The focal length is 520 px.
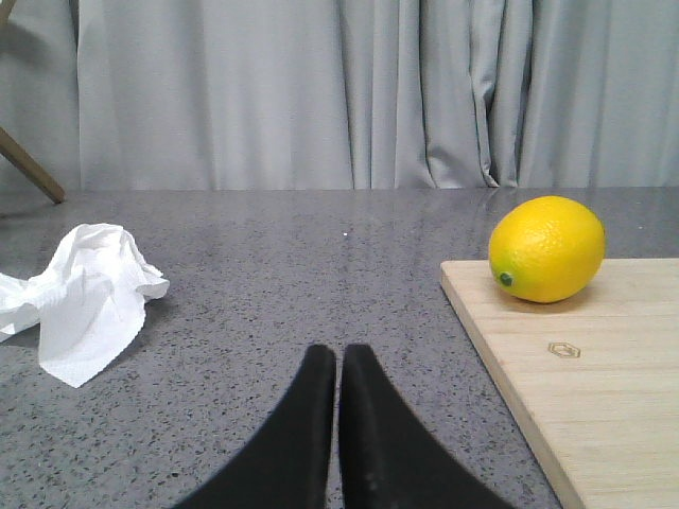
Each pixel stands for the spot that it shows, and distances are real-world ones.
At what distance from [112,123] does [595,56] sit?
66.0 cm

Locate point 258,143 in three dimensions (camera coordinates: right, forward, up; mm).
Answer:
(-114, 726, 124)

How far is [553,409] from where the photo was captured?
0.248m

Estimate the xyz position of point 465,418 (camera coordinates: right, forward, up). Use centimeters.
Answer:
(6.4, 26.9, -9.5)

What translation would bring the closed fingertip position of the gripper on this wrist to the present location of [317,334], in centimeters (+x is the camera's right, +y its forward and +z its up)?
(-1.5, 23.4, -3.5)

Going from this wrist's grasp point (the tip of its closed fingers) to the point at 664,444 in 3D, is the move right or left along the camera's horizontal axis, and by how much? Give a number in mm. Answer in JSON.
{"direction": "right", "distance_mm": 139}

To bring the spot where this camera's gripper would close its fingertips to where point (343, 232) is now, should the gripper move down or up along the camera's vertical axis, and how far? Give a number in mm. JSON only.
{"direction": "up", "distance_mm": 33}

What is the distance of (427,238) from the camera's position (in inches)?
21.13

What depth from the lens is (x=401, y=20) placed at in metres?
0.660

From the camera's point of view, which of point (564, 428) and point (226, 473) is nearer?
point (226, 473)

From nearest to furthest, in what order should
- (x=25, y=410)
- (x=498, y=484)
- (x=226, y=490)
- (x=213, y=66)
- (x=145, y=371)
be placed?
(x=226, y=490) → (x=498, y=484) → (x=25, y=410) → (x=145, y=371) → (x=213, y=66)

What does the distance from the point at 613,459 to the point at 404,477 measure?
192mm

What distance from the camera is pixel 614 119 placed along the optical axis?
756 mm

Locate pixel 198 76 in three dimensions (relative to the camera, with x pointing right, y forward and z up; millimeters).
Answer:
(-187, 697, 207)

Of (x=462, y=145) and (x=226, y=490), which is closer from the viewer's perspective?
(x=226, y=490)

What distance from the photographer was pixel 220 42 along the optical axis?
687mm

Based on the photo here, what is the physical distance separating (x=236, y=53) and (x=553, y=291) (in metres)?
0.527

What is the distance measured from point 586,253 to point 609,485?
0.157 m

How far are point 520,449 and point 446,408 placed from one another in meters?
0.042

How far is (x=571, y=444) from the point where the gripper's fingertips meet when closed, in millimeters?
158

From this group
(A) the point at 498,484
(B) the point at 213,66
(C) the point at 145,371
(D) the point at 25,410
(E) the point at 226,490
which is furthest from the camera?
(B) the point at 213,66

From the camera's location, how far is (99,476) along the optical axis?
9.19 inches

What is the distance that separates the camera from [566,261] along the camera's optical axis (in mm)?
323

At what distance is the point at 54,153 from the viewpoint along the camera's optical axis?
716 millimetres

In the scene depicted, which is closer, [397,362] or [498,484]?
[498,484]

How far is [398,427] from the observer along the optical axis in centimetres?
8.1

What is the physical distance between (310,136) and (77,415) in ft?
1.683
